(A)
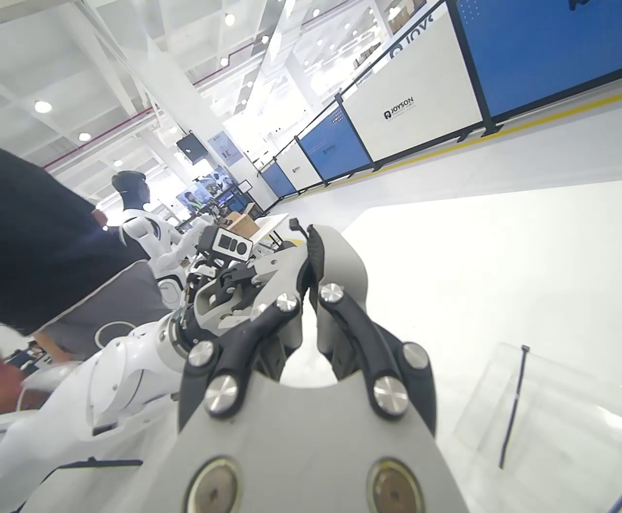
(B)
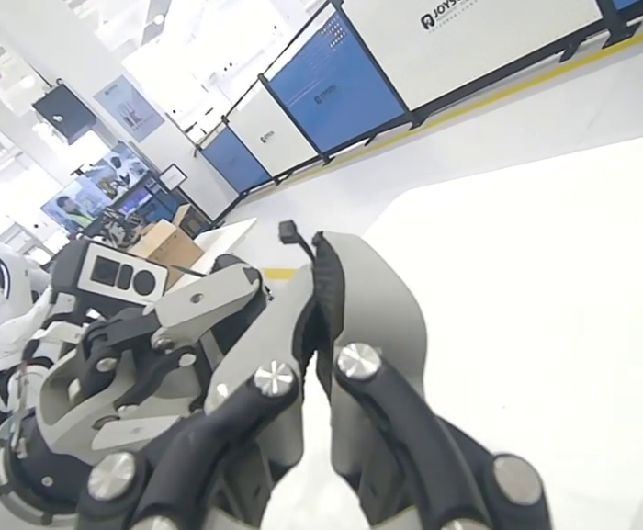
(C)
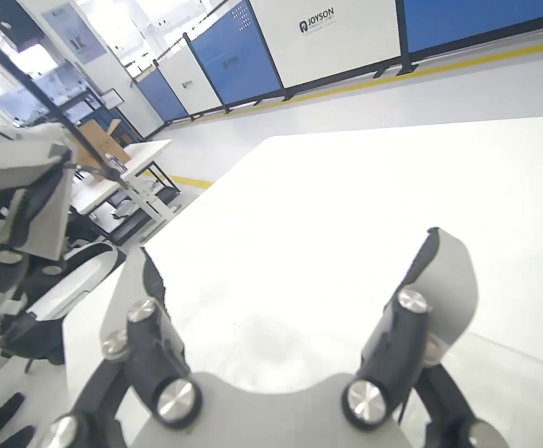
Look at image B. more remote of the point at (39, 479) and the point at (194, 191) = point at (194, 191)
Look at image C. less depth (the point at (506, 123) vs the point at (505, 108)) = point at (506, 123)
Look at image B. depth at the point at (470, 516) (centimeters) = 6
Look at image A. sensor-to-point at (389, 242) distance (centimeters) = 50
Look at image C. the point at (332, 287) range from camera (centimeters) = 25
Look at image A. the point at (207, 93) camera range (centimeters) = 519
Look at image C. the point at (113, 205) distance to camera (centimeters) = 269
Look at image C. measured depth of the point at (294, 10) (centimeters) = 223
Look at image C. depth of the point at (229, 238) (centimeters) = 40
